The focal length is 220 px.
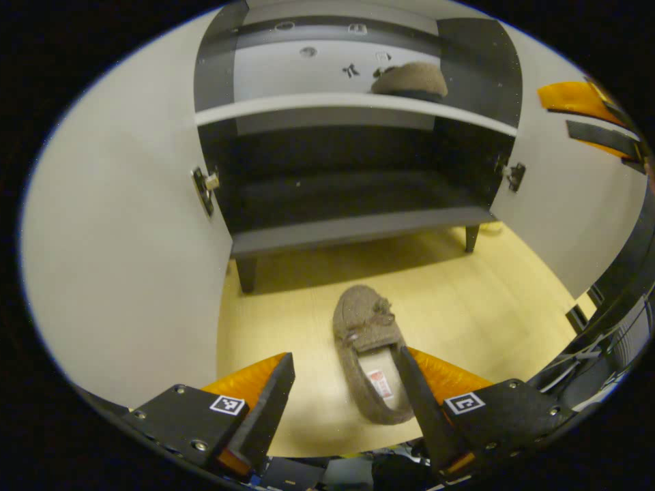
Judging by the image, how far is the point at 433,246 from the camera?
38.6 centimetres

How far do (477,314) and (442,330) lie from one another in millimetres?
70

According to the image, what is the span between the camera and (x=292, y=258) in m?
0.389

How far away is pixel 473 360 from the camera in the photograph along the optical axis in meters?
0.201

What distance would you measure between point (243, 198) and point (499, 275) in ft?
1.652

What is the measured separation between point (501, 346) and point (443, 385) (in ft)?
0.813

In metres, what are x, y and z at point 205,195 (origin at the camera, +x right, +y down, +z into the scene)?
(-0.126, -0.058, 0.193)

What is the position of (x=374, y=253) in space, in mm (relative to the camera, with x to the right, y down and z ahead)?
(84, 16, 384)

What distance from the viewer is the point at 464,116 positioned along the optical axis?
182 millimetres

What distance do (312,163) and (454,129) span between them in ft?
1.086

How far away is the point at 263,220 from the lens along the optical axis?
31.4 centimetres

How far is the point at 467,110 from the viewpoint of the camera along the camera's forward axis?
0.291m

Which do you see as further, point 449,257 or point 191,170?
point 449,257

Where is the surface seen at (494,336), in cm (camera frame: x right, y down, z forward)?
(24.1, 15.2, 22.1)

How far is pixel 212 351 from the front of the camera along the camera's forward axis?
156 mm

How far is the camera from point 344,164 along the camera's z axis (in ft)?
1.512

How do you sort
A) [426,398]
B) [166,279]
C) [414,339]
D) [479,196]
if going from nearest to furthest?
[426,398]
[166,279]
[414,339]
[479,196]

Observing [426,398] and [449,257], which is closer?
[426,398]

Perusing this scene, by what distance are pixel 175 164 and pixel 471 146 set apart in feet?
1.565

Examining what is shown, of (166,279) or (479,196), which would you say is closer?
(166,279)

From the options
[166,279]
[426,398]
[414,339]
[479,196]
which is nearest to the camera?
[426,398]

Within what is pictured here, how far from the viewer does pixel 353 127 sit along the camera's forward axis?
1.324 ft

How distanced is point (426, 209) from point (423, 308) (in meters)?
0.178
